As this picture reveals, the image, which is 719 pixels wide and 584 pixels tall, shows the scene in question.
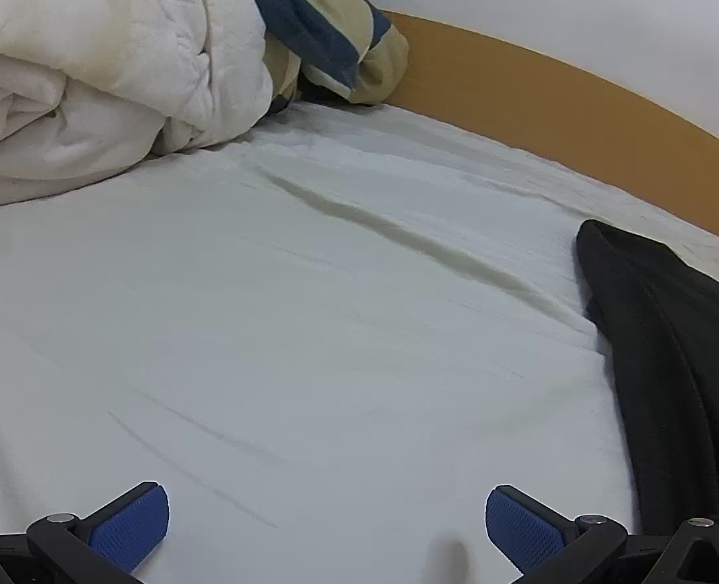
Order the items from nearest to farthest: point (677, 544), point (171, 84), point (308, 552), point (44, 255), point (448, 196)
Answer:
point (677, 544), point (308, 552), point (44, 255), point (171, 84), point (448, 196)

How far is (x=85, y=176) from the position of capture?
14.75 inches

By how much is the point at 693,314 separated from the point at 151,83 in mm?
577

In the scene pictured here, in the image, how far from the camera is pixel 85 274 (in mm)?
264

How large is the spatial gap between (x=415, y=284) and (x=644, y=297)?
0.715ft

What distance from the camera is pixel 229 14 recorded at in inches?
17.69

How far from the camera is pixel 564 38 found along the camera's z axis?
89.7 centimetres

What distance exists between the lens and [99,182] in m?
0.395

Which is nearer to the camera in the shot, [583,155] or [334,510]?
[334,510]

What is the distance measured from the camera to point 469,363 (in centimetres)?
27.1

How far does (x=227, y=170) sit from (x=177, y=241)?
7.07 inches

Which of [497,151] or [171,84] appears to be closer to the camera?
[171,84]

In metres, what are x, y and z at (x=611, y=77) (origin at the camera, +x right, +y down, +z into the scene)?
(0.547, -0.485, 0.900)

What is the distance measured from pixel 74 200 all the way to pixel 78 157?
0.038 m

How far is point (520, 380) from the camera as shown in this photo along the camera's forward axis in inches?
10.56

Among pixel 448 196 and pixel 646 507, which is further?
pixel 448 196

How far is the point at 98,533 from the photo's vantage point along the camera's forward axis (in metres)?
0.088

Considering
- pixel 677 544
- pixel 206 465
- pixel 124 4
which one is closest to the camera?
pixel 677 544

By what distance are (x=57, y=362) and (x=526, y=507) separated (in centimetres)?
20.3

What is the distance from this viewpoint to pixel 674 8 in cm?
77.3

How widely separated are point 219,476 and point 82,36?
1.111 feet

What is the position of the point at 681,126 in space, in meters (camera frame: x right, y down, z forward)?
(0.698, -0.386, 0.861)

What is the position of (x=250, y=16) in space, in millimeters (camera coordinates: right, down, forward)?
(-115, -317, 485)
